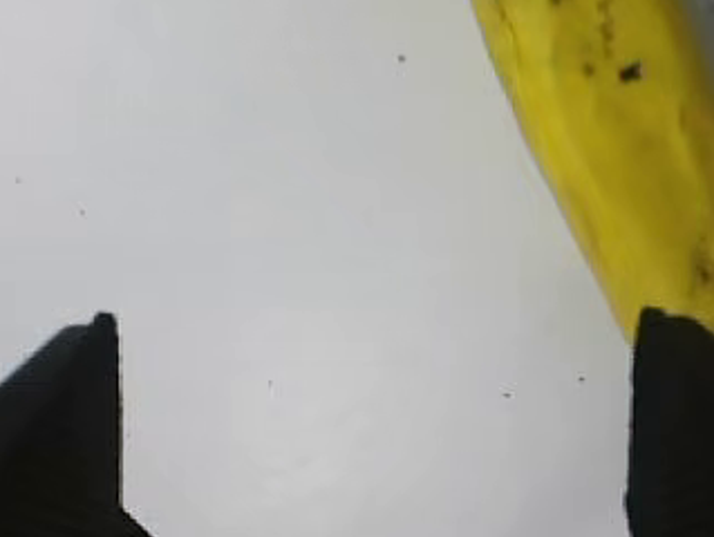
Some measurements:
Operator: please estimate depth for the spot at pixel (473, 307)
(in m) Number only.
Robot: 0.252
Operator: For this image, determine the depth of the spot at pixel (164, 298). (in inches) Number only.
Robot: 10.6
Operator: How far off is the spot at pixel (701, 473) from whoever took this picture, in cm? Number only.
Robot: 10.0
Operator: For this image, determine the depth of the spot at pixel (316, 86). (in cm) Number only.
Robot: 24.4
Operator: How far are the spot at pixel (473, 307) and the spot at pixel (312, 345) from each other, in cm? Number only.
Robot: 4.0
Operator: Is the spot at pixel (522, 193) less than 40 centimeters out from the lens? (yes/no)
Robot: yes
